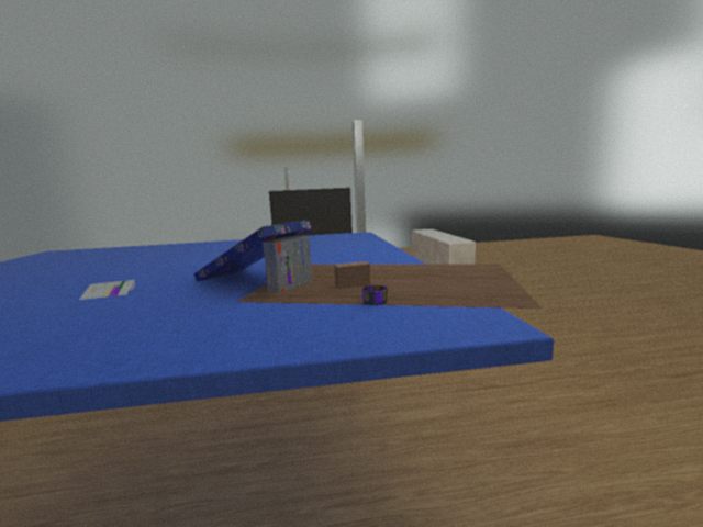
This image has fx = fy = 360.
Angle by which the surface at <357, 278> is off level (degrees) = 90
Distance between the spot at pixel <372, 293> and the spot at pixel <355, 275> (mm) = 121
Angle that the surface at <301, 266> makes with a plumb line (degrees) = 0
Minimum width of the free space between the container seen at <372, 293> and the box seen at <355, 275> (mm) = 82
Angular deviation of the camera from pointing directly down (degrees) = 78
